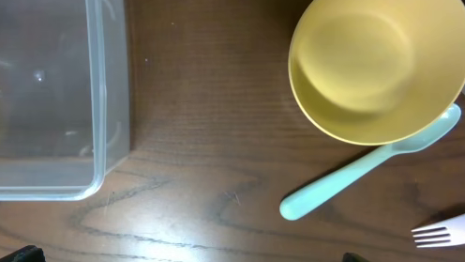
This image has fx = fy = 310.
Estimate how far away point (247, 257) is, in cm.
28.9
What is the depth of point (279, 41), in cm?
25.5
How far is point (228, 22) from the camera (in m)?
0.26
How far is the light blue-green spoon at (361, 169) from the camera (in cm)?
24.6
